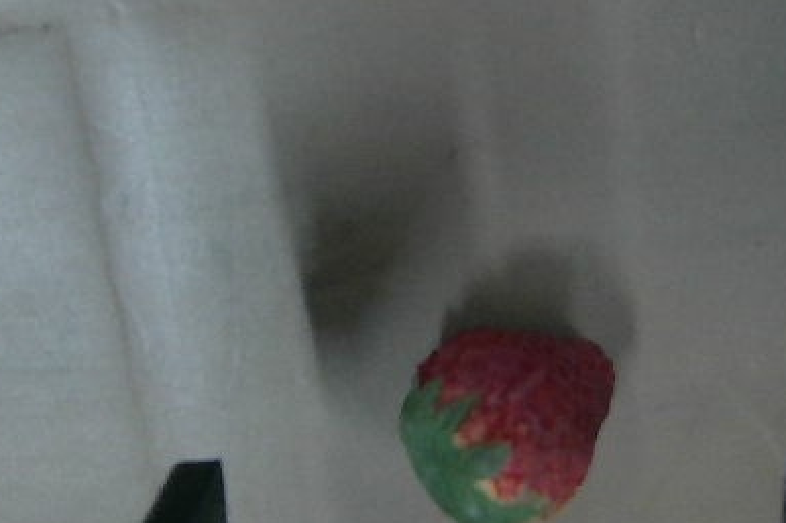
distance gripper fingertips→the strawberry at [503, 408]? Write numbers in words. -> Two centimetres.
